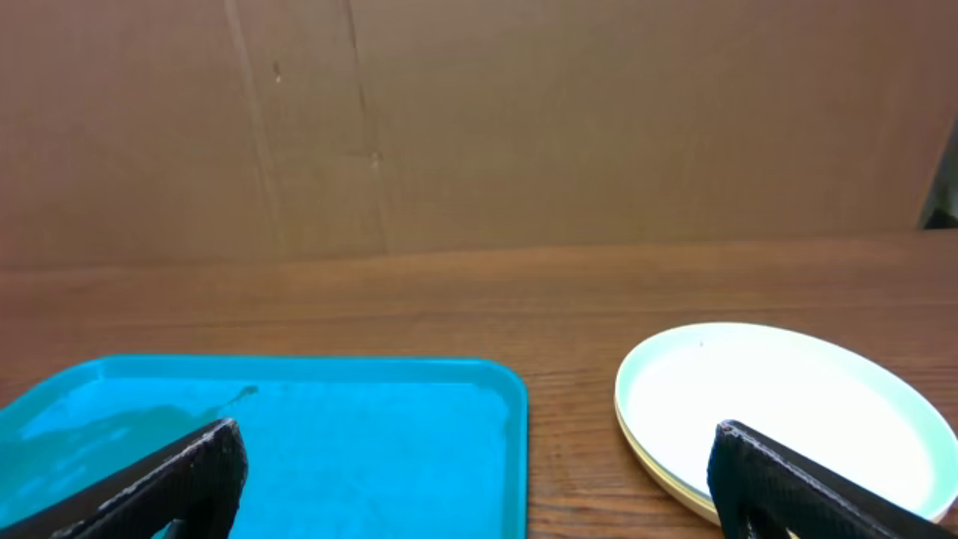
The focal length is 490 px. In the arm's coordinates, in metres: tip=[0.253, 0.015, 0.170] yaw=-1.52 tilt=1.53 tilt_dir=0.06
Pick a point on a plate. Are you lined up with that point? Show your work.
Plate: at (759, 375)
Spot straight below the gripper: below the image
Gap right in the image ≈ 0.201 m
Gap up in the image ≈ 0.223 m
Image right, in the arm's axes = (cos(yaw), sin(yaw)) = (cos(-1.52), sin(-1.52)) = (0.051, -0.999)
Image up, in the arm's axes = (-sin(yaw), cos(yaw)) = (0.999, 0.051)
Move = gap right × image right + gap up × image up = 0.201 × (0.051, -0.999) + 0.223 × (0.999, 0.051) = (0.233, -0.189) m
Target = tip + move = (0.253, 0.015) + (0.233, -0.189) = (0.486, -0.174) m
Length of the move = √(0.233² + (-0.189)²) = 0.300 m
Lined up (within 0.02 m)? 0.300 ≥ 0.02, so no
